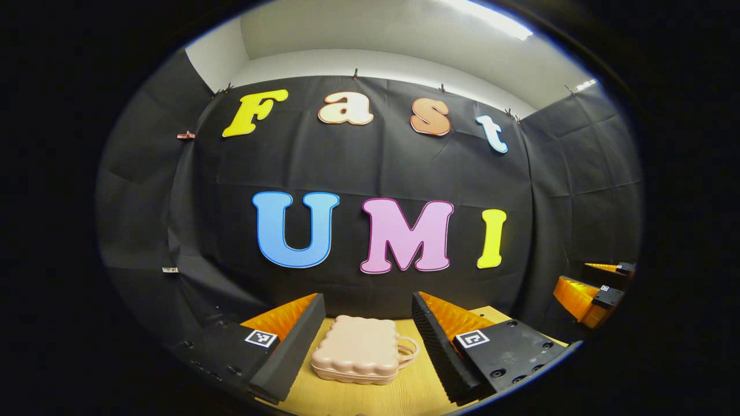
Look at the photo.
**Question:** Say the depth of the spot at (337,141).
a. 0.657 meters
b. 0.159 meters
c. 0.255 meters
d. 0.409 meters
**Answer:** a

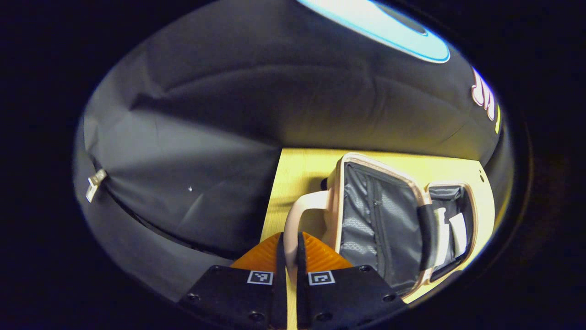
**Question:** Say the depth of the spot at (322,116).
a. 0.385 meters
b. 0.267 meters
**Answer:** b

